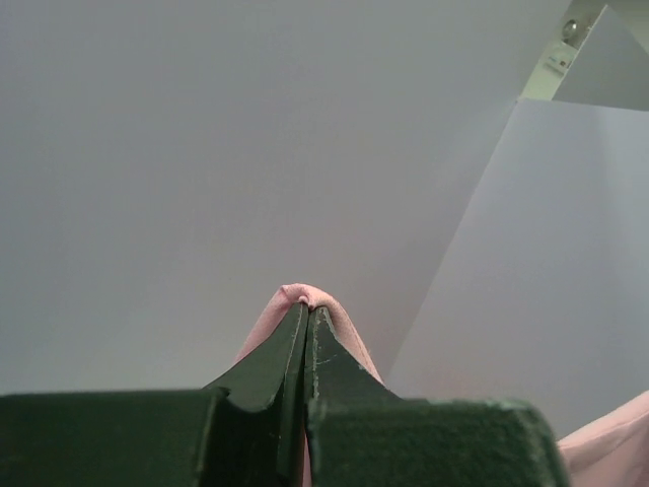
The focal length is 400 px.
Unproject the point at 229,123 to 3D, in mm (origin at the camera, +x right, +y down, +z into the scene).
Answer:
(-163, -198, 632)

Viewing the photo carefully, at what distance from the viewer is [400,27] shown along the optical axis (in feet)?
2.348

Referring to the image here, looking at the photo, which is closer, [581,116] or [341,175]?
[341,175]

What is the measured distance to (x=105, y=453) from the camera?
0.031 meters

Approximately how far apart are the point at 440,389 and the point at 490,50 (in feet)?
2.682

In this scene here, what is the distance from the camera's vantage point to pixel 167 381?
0.789 metres

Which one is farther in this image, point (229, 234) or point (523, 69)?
point (523, 69)

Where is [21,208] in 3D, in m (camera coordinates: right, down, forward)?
(-0.429, -0.053, 0.541)

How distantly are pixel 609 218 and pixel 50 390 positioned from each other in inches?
42.94

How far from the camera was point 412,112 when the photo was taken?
0.807 metres

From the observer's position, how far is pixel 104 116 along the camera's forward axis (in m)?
0.543

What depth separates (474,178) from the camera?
98.8 cm

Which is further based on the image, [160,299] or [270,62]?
[160,299]

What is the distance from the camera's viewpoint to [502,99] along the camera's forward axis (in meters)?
0.923

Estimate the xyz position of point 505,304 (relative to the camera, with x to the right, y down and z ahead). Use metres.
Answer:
(0.409, 0.136, 0.923)

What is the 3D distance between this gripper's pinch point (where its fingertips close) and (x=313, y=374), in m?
0.065

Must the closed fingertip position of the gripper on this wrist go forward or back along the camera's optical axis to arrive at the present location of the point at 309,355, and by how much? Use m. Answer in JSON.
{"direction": "back", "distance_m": 0.053}

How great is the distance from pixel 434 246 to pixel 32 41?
34.44 inches

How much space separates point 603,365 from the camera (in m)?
0.751

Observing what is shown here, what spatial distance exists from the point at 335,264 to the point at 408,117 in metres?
0.346

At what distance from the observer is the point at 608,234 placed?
775 mm

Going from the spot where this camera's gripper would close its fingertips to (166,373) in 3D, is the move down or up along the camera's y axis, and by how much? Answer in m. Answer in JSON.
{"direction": "down", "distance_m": 0.227}

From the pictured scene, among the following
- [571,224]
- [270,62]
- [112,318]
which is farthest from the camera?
[571,224]

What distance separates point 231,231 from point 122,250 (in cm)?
18.0

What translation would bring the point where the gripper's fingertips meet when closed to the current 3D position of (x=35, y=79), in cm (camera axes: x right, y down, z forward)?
(-36.3, -23.4, 34.3)

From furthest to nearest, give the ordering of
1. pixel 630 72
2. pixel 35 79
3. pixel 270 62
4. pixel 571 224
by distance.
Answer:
pixel 630 72, pixel 571 224, pixel 270 62, pixel 35 79

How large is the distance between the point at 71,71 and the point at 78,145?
0.312 feet
